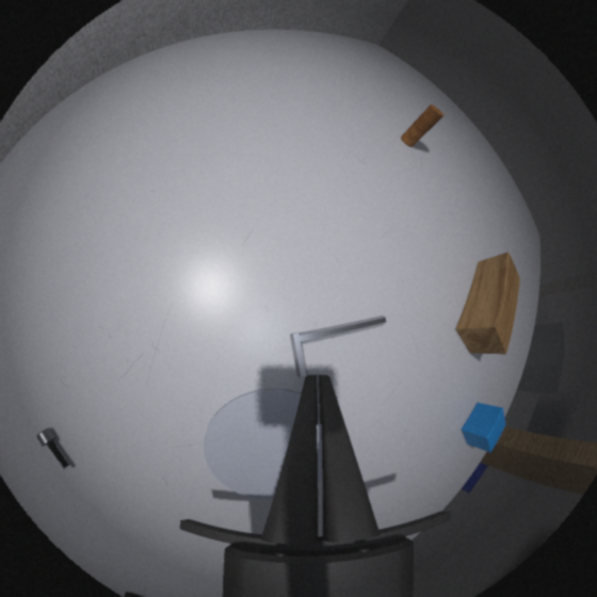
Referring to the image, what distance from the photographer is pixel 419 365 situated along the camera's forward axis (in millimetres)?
152

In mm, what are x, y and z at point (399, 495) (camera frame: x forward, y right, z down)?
(133, 100, 195)

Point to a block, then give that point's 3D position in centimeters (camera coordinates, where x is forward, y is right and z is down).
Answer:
(490,306), at (14.1, 17.5, 0.7)

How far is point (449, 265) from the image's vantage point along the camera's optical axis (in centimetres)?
17.8

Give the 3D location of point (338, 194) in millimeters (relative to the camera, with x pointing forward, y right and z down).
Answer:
(154, 31, -82)

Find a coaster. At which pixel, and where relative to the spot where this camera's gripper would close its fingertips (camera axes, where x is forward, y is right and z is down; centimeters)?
(254, 440), offset (-1.6, -3.9, 4.0)

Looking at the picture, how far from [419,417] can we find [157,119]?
1.204 feet

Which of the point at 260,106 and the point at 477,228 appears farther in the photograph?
the point at 477,228

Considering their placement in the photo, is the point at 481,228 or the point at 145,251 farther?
the point at 481,228

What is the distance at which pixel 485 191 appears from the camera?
0.808 feet

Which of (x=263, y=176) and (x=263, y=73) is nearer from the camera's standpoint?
(x=263, y=176)

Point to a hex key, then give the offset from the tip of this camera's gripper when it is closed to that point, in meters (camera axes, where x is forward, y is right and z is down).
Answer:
(326,333), offset (0.003, 0.006, -0.027)

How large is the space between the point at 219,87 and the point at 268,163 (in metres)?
0.14

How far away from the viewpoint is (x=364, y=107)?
0.19 metres

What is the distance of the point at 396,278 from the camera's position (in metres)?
0.16

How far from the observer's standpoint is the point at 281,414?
4.65 inches

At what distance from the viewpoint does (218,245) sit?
0.13m

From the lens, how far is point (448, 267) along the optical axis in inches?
6.97

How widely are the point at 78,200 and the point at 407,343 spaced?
30.0 cm

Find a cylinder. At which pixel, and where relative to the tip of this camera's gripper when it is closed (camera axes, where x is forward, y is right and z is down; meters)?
(421, 125), offset (0.032, 0.127, -0.244)

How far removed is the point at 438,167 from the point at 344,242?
0.691 feet
